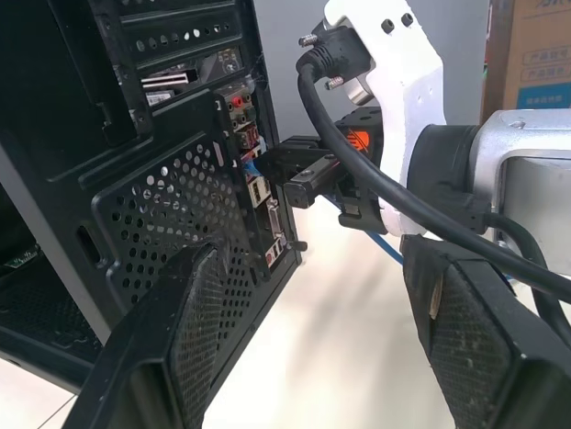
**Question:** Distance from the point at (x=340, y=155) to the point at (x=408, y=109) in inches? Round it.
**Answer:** 2

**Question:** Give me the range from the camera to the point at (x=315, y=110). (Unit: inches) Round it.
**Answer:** 5

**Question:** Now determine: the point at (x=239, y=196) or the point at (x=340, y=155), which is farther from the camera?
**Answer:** point at (x=239, y=196)

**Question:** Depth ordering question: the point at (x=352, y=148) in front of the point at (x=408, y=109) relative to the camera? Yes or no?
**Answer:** Yes.

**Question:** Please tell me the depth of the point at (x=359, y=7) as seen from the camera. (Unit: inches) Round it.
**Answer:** 5

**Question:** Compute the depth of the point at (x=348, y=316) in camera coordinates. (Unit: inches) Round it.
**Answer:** 12

